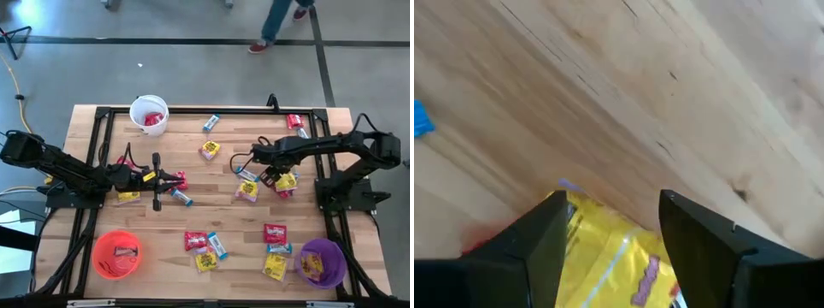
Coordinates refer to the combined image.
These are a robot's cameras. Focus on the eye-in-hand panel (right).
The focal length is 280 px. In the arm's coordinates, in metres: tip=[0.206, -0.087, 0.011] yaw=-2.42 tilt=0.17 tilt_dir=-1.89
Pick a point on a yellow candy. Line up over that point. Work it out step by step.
Yellow candy: pixel (606, 256)
Spot straight below the gripper: (605, 179)
Gap right in the picture ≈ -0.001 m
Gap up in the picture ≈ -0.036 m
Picture right, in the arm's axes = (cos(yaw), sin(yaw)) = (cos(-2.42), sin(-2.42)) = (-0.751, -0.661)
Picture up, in the arm's axes = (-sin(yaw), cos(yaw)) = (0.661, -0.751)
Move = gap right × picture right + gap up × picture up = -0.001 × (-0.751, -0.661) + (-0.036) × (0.661, -0.751) = (-0.023, 0.028) m
New position = tip + move = (0.206, -0.087) + (-0.023, 0.028) = (0.183, -0.059) m
Length of the move = √((-0.023)² + 0.028²) = 0.036 m
Lined up to begin with (within 0.02 m)? 0.036 ≥ 0.02, so no
